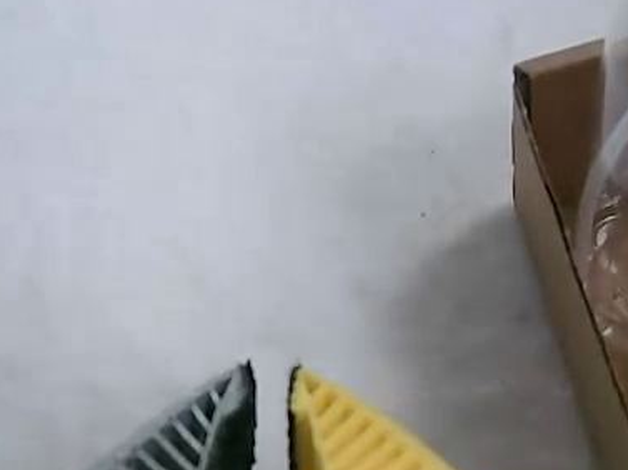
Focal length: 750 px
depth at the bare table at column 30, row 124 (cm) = 25.8
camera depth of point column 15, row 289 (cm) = 22.3
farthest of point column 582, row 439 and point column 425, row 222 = point column 425, row 222
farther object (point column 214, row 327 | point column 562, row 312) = point column 214, row 327
